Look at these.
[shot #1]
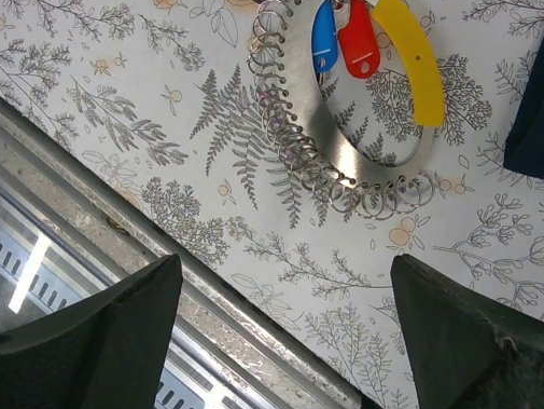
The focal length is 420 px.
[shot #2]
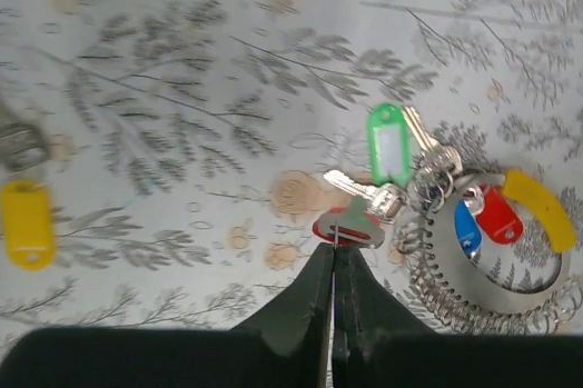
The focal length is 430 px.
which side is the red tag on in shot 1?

right

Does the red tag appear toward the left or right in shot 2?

right

